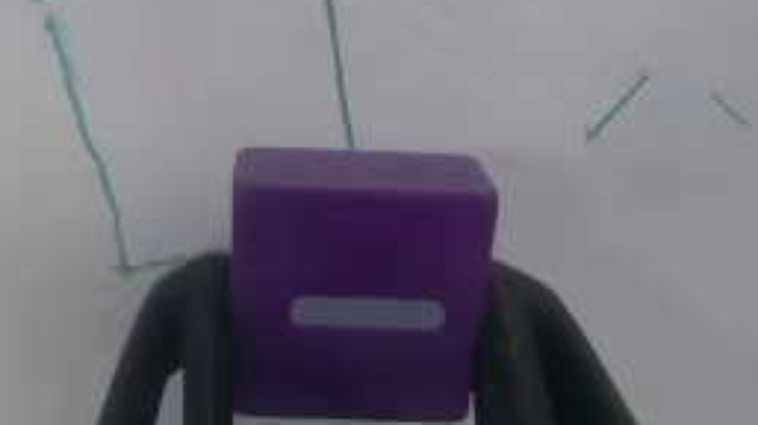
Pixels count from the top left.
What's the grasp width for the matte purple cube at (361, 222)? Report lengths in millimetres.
29 millimetres
